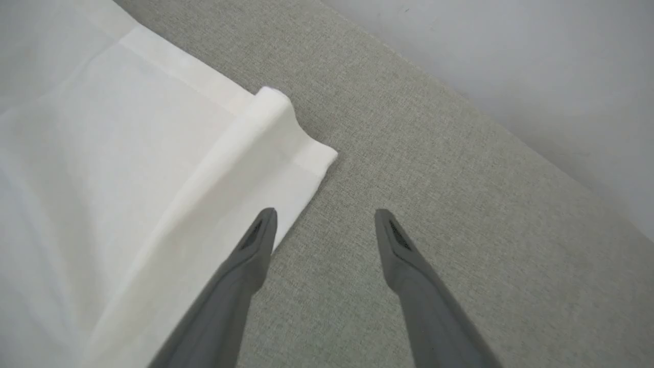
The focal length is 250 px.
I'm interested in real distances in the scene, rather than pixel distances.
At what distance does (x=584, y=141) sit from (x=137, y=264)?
1.430 ft

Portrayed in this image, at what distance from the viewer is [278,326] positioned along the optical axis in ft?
0.453

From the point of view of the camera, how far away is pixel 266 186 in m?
0.147

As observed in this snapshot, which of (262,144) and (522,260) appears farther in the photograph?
(522,260)

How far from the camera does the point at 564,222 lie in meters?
0.187

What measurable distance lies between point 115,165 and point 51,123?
1.92 inches

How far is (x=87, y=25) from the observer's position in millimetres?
156

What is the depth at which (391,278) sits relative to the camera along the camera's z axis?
8.2 cm

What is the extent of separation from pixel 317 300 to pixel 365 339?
0.035m

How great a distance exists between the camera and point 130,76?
152mm

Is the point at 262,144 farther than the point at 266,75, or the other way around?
the point at 266,75

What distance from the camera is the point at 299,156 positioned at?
5.97 inches

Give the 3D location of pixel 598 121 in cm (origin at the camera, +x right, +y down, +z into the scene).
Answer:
(28.9, -6.5, 25.1)

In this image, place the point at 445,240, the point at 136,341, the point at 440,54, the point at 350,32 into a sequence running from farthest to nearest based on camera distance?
the point at 440,54, the point at 350,32, the point at 445,240, the point at 136,341

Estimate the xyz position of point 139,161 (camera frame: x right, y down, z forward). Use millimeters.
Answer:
(-106, -13, 143)

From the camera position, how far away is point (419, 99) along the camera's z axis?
0.192m

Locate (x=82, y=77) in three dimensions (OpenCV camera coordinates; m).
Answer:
(-0.148, -0.065, 0.148)

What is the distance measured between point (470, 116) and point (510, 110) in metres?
0.160

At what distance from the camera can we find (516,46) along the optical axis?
0.772 feet

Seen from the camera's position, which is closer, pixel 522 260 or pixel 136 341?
pixel 136 341

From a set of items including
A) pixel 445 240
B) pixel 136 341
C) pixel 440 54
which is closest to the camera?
pixel 136 341

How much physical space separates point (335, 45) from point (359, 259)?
15.8 cm

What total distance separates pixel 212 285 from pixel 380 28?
13.26 inches
